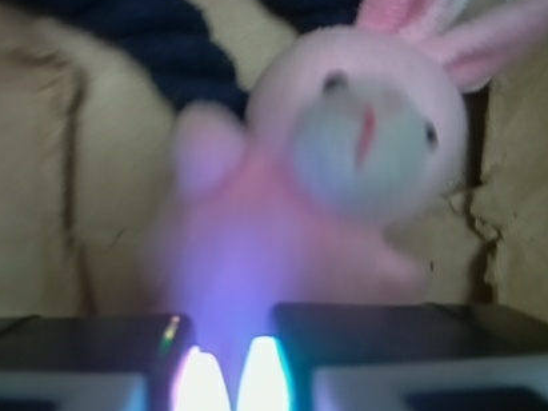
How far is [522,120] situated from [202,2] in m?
0.084

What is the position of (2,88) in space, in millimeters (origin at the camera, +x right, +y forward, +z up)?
(-57, 84, 25)

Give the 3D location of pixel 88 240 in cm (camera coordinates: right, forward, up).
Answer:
(-4.3, 9.9, -0.8)

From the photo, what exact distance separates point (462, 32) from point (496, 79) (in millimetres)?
23

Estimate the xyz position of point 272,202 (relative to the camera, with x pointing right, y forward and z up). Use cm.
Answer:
(0.0, 6.9, 0.0)

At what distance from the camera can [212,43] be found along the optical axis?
0.087 meters

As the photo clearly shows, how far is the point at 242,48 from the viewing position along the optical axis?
3.83 inches

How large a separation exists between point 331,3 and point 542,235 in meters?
0.088

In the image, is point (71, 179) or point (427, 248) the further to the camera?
point (427, 248)

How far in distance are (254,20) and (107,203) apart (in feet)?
0.174

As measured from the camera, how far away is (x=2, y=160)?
0.289ft

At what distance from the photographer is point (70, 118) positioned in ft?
0.301

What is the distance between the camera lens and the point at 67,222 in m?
0.096

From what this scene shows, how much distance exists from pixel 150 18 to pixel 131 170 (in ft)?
0.112

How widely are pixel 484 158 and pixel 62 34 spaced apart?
10.4 cm

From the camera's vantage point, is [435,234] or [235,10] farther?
[435,234]

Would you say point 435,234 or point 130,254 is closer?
point 130,254

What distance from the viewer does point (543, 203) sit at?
0.411ft

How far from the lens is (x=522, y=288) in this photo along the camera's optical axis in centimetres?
13.0

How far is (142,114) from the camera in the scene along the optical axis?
0.096 metres

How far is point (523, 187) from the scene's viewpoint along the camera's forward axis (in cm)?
12.2
